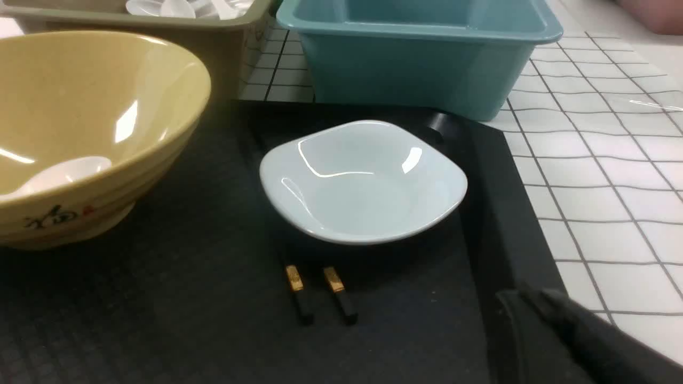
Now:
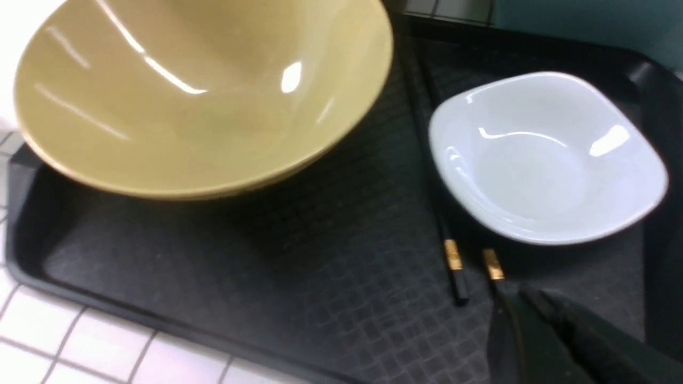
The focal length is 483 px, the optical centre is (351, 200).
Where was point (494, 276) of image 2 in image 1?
[335, 289]
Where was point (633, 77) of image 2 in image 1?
[433, 126]
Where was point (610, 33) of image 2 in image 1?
[409, 94]
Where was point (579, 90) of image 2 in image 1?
[383, 129]
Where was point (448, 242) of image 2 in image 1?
[289, 268]
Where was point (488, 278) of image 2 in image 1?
[330, 292]
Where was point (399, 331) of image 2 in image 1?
[243, 360]
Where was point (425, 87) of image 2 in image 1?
[260, 151]
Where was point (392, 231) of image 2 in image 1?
[233, 270]
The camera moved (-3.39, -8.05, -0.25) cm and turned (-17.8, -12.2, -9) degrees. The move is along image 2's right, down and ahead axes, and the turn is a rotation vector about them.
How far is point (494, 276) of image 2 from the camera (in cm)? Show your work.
Same point in image 1: (335, 289)
Lens distortion: small
With the camera's turn undone = (335, 289) rotated by (17.8, 12.2, 9) degrees = (437, 142)
Shift in y = 142 − 276 = -134 px
Pixels from centre = 142 − 200 = -58 px
Depth = (focal length × move down − pixels from centre × move ahead) ÷ shift = (483 × (-8.05) − (-58) × (-0.25)) ÷ (-134) = (-3888.15 − 14.5) ÷ (-134) = -3902.65 ÷ (-134) = 29.1 cm
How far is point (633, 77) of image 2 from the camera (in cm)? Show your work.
Same point in image 1: (433, 126)
Lens distortion: small
With the camera's turn undone = (433, 126) rotated by (17.8, 12.2, 9) degrees = (586, -26)
Shift in y = -26 − 77 = -103 px
Pixels from centre = -26 − 200 = -226 px
Depth = (focal length × move down − pixels from centre × move ahead) ÷ shift = (483 × (-8.05) − (-226) × (-0.25)) ÷ (-103) = (-3888.15 − 56.5) ÷ (-103) = -3944.65 ÷ (-103) = 38.3 cm
